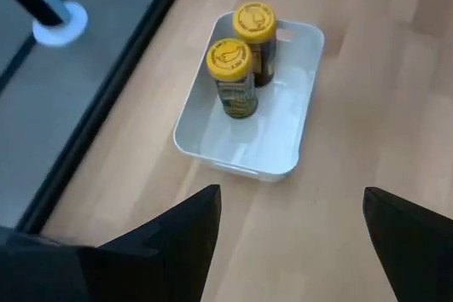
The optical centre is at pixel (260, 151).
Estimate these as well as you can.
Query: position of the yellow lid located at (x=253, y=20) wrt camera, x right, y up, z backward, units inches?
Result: -0.3, 5.7, -12.1
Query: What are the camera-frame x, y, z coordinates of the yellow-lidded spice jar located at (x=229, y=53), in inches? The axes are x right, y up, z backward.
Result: -1.3, 4.1, -11.5
